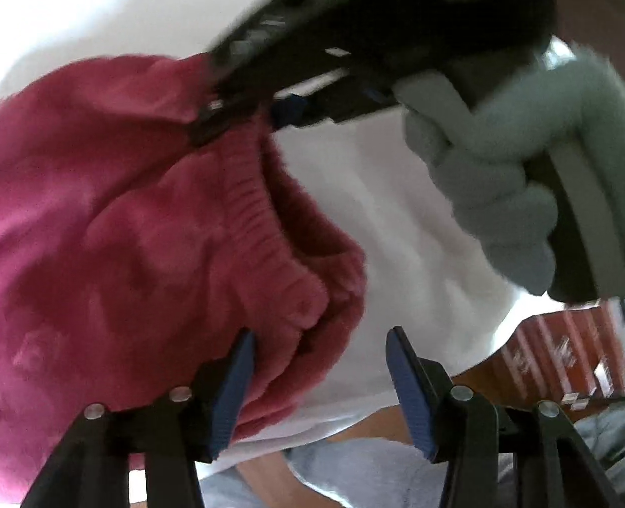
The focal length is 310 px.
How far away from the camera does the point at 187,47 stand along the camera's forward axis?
27.6 cm

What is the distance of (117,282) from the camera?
0.492ft

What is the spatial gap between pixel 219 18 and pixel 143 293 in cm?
35.6

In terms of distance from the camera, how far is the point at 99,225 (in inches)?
5.96

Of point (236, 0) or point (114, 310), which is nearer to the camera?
point (114, 310)

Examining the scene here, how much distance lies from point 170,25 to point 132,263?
326mm

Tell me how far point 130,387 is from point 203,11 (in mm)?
426

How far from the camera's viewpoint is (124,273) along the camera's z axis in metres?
0.151

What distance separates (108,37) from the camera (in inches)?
9.93

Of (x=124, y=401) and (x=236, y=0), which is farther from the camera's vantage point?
(x=236, y=0)

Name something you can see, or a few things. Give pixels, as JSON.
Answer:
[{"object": "white bed", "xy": [415, 225]}]

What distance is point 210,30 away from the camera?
11.44 inches

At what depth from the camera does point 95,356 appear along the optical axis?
0.452ft

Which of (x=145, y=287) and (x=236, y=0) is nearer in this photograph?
(x=145, y=287)

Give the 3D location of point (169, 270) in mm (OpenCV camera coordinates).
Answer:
(-77, 9, 154)

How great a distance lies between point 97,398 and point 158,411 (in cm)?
10.4

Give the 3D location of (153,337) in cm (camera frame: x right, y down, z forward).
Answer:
(-8.3, 4.3, 14.3)

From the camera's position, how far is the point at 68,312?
0.143m
